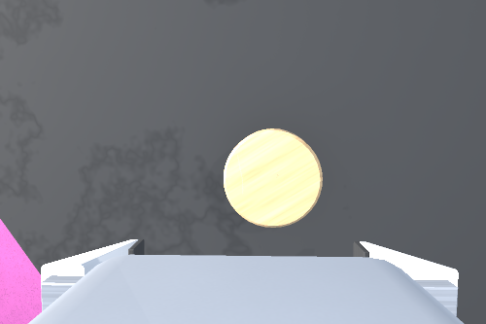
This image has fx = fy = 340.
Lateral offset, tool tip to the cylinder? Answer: right by 0.012 meters
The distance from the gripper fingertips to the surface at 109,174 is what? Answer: ~0.093 meters
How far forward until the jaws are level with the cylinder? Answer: ~0.011 meters
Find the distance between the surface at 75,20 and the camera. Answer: ~0.180 meters
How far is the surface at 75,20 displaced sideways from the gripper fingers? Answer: left by 0.093 meters
